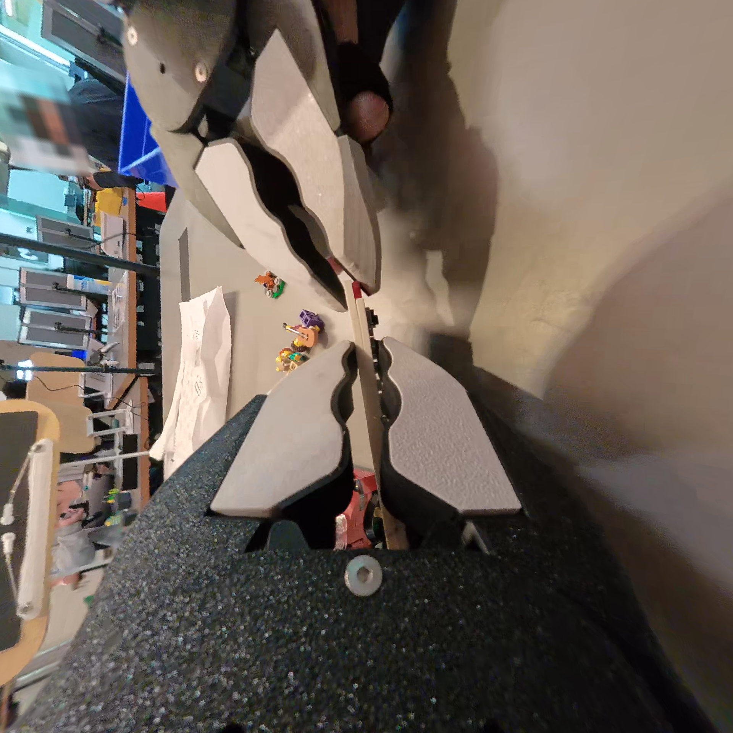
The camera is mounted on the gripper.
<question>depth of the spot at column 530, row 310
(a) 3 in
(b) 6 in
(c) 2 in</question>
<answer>(b) 6 in</answer>
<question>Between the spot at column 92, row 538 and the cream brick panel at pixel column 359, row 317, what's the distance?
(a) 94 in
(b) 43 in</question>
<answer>(a) 94 in</answer>
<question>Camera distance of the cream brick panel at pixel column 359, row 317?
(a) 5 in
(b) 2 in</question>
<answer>(a) 5 in</answer>
